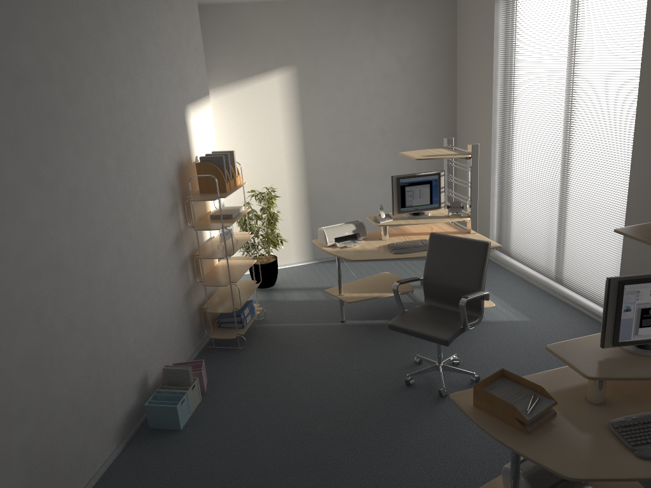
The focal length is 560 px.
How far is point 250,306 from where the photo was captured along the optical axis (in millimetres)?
5262

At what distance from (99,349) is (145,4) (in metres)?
2.52

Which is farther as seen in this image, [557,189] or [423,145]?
[423,145]

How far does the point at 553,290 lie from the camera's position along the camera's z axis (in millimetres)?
5590

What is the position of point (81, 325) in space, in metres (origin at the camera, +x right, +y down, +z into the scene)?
(-1.48, 0.49, 3.42)

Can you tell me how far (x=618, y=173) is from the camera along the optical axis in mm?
4611

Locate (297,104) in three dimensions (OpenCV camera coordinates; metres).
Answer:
(-0.32, -1.57, 6.35)

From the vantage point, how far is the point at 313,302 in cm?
583

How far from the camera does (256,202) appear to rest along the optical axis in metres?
6.28

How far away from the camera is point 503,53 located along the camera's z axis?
5988mm

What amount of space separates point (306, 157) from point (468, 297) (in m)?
3.28

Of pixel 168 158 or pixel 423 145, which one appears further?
pixel 423 145

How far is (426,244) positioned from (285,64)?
8.78 feet

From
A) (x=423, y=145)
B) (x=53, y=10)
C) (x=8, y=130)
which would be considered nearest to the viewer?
(x=8, y=130)

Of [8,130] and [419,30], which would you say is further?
[419,30]

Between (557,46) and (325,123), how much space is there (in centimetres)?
254

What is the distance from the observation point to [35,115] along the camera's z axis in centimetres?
304

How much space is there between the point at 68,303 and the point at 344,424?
195 centimetres

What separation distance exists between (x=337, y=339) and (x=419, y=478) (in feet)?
6.02

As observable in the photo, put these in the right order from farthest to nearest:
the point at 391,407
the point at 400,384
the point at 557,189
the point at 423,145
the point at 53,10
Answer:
1. the point at 423,145
2. the point at 557,189
3. the point at 400,384
4. the point at 391,407
5. the point at 53,10

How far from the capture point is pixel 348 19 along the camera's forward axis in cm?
623

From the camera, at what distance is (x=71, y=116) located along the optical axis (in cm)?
333

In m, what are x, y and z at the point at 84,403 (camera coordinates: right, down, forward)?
(-1.47, 0.98, 3.44)
